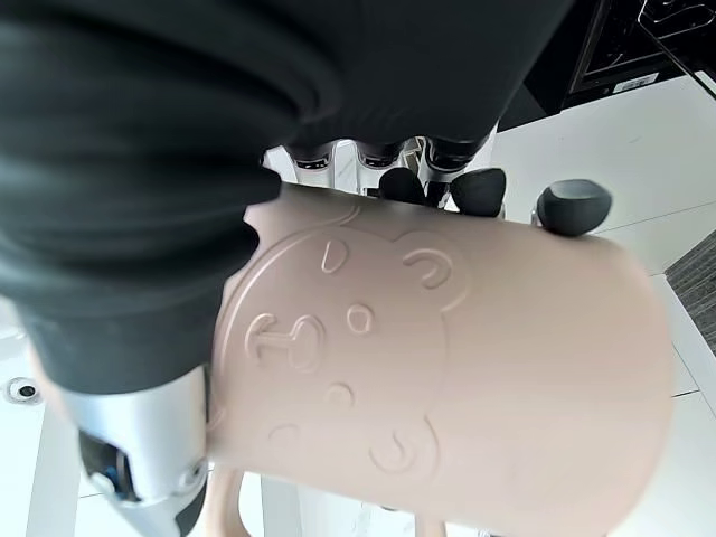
I'd like the distance from the camera to point (255,212). Tell me briefly.
Depth: 3.7 inches.
Give me the range from the camera to point (550,195). Tell me briefly.
Depth: 3.4 inches.
Depth reading at point (67,47)? Tell me briefly.
Close to 1.5 inches.
Who is nearer to the camera, point (175,206) or point (675,227)? Tell me briefly.
Going with point (175,206).
